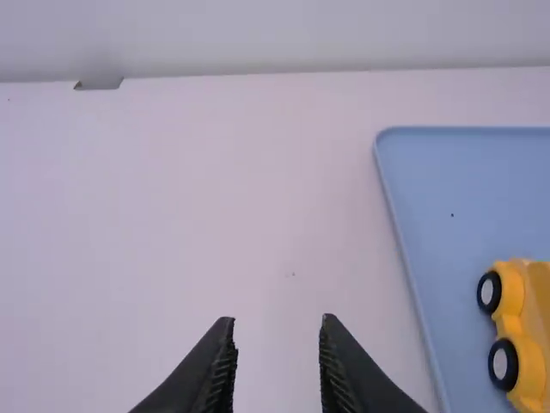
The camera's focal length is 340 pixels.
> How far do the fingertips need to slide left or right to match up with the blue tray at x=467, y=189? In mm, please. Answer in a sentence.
Measured left/right from the fingertips, the blue tray at x=467, y=189 sits 182 mm right.
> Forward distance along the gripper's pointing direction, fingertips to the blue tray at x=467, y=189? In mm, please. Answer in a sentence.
Looking down the gripper's axis, the fingertips are behind the blue tray at x=467, y=189 by 229 mm.
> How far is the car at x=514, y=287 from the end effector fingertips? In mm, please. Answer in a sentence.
The gap between the jaw tips and the car at x=514, y=287 is about 185 mm.
